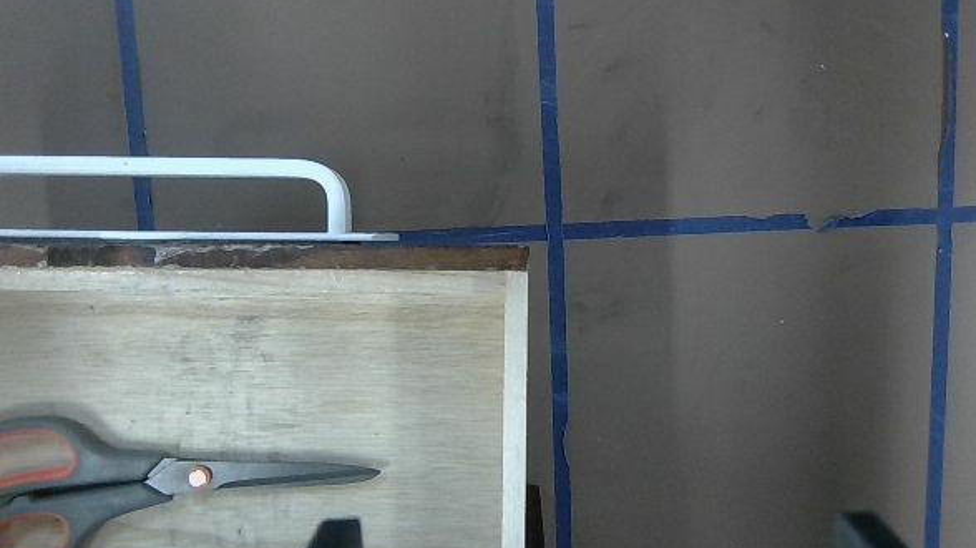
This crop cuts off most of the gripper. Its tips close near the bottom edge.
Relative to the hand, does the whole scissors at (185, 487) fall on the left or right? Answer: left
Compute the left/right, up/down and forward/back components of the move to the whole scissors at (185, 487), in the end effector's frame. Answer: 17.4 centimetres left / 7.0 centimetres down / 19.0 centimetres forward
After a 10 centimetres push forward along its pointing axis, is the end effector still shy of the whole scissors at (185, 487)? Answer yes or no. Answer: yes
